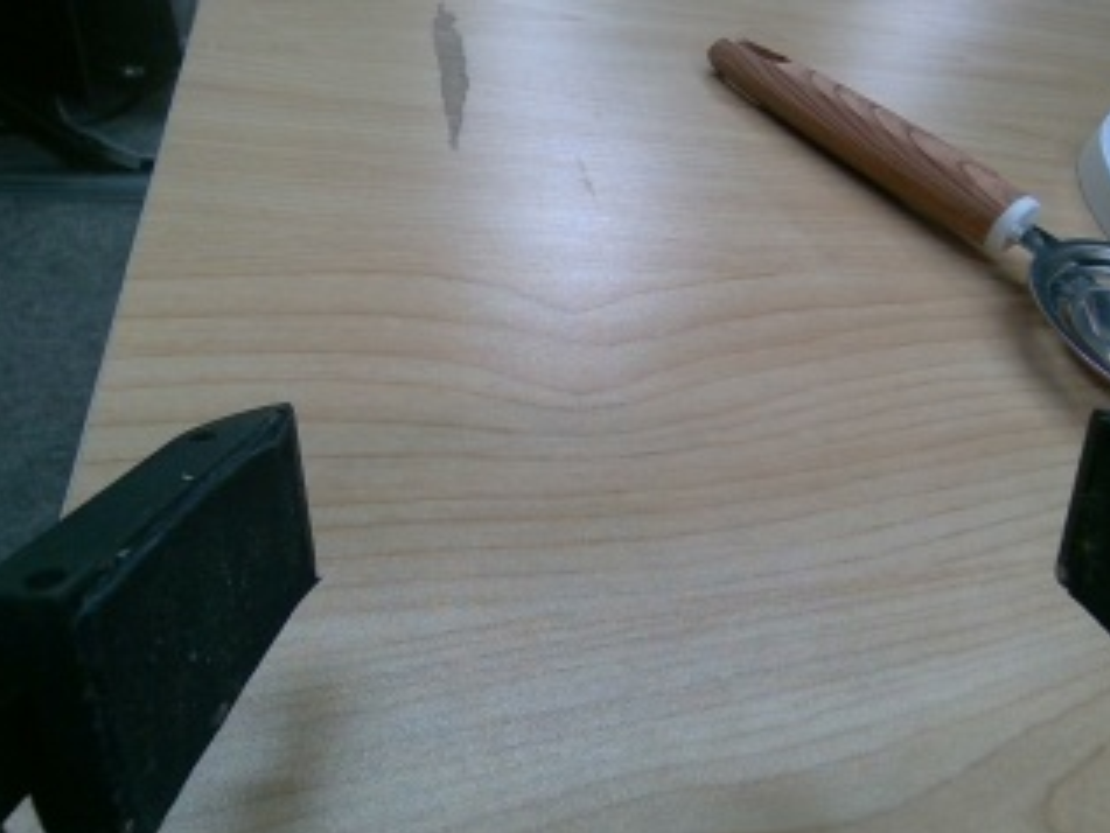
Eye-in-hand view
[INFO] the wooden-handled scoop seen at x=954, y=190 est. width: 2.0 centimetres
